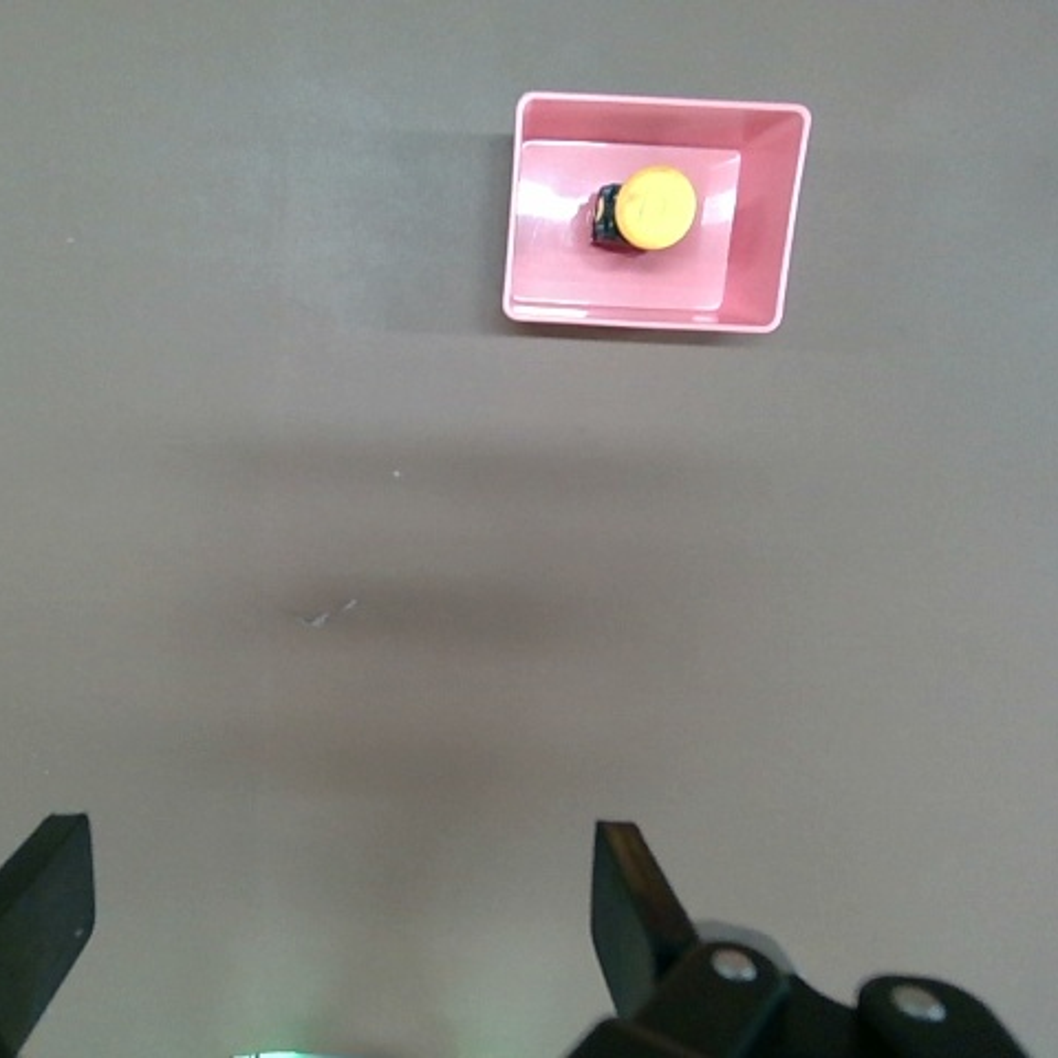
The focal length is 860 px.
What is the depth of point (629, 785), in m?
0.586
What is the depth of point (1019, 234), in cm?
49.2
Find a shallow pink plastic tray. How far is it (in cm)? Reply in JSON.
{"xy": [721, 276], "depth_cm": 49.8}
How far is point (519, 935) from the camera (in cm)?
61.9
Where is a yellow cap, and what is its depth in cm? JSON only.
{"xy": [657, 197], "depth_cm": 41.4}
